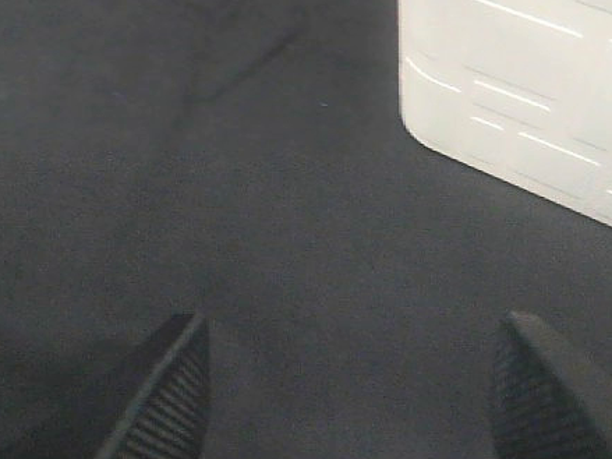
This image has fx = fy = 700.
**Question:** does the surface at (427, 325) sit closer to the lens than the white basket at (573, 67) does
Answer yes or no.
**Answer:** no

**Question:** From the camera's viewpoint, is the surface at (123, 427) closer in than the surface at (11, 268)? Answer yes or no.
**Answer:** yes

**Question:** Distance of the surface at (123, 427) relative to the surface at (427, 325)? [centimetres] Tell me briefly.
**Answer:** Looks like 28.5 cm.

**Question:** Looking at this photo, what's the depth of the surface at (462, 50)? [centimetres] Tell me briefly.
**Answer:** Close to 30.6 cm.

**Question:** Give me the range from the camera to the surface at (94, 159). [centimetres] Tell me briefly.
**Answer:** About 41.4 cm.

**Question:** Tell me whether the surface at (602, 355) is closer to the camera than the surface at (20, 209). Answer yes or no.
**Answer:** yes

